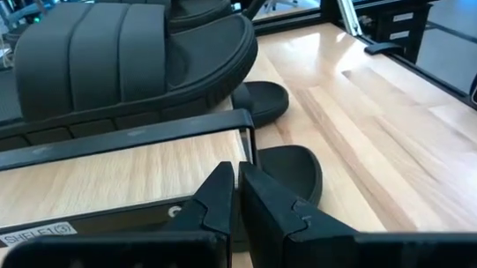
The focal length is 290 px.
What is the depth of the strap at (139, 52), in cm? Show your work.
Real size ≈ 2.1 cm
Edges: (118, 52), (165, 52)
Size in pixels = 165 - 118 = 47 px
Depth = focal length * real size / size in pixels = 290 * 2.1 / 47 = 13.0 cm
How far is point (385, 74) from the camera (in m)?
0.437
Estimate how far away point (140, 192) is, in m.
0.110
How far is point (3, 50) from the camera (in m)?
3.272
